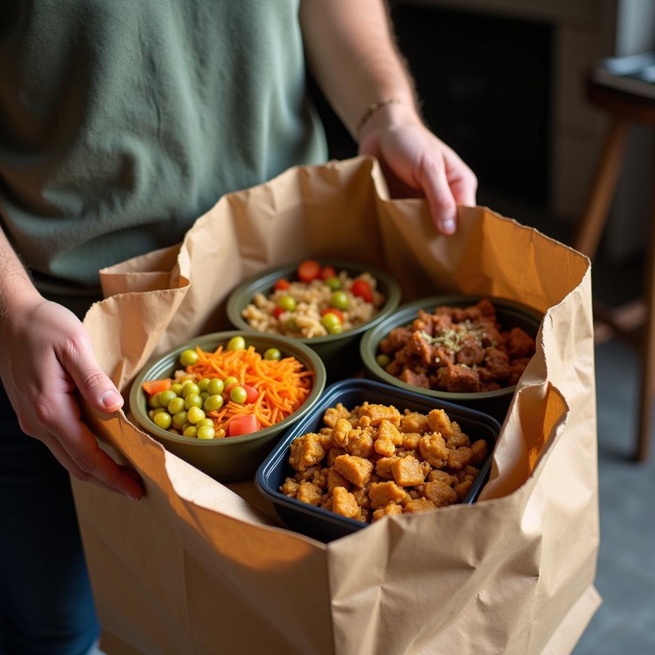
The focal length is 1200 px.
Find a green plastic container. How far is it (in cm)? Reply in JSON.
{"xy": [226, 448], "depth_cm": 106.8}
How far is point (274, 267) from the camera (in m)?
1.350
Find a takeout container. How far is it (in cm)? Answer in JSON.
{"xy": [351, 399], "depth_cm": 113.1}
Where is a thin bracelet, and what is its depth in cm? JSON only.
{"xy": [375, 109], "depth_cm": 130.5}
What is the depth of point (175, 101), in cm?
116.9
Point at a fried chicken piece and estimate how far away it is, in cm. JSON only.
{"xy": [354, 469], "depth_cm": 101.0}
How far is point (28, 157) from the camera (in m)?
1.153
